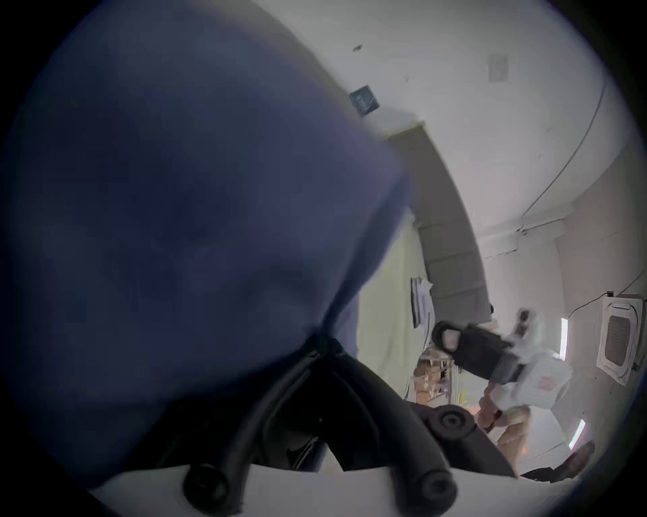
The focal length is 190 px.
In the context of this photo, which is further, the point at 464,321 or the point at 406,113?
the point at 406,113

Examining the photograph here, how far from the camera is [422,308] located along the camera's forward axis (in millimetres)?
572

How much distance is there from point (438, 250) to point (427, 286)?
0.647 feet

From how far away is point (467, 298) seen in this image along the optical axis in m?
0.666

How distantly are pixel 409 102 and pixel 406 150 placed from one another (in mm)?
314

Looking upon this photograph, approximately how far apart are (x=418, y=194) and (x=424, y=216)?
0.122 m

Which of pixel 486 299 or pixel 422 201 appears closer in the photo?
pixel 486 299

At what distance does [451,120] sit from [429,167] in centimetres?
54.7

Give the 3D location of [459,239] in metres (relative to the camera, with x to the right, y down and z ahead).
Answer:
(0.605, -0.087, 0.713)

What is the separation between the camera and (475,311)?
2.087 ft

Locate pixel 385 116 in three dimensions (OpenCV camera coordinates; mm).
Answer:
(367, -852, 898)

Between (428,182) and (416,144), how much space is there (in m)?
0.267

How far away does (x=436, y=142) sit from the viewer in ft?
3.590

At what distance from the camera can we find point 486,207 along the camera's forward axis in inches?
86.92

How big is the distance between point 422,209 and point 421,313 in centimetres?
51.5

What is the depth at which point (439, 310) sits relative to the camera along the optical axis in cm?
72.0

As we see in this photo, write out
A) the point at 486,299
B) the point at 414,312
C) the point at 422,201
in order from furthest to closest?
the point at 422,201, the point at 486,299, the point at 414,312

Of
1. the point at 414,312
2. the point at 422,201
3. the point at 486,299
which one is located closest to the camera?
the point at 414,312

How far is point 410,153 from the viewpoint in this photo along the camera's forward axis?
0.876 meters

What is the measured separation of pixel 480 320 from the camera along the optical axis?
0.614m

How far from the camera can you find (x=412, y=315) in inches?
19.02

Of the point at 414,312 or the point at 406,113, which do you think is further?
the point at 406,113

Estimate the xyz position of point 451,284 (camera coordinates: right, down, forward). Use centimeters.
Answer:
(55.5, 10.9, 71.0)
